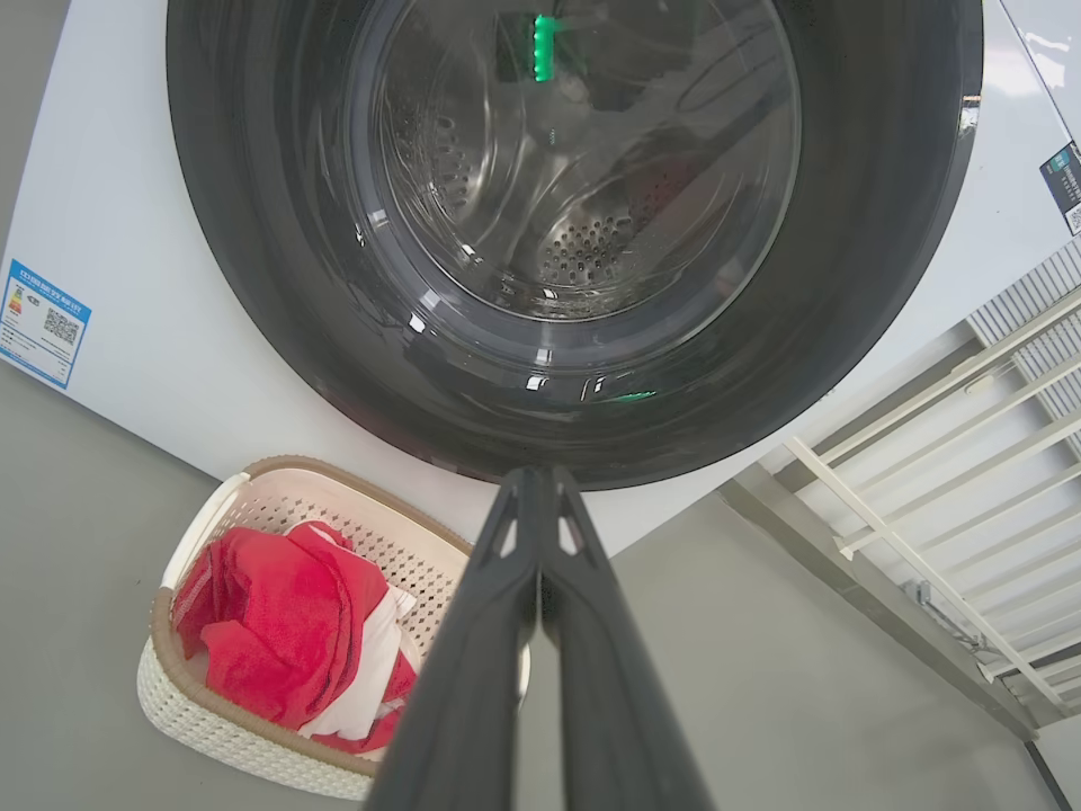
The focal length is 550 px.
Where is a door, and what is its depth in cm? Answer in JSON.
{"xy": [864, 281], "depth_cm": 36.5}
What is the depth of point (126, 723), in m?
0.395
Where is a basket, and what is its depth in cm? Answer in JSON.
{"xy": [188, 711], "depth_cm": 32.8}
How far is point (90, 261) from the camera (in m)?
0.435
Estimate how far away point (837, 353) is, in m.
0.390
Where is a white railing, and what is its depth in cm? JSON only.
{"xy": [998, 449], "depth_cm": 135.8}
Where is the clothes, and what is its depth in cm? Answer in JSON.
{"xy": [277, 618], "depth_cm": 38.6}
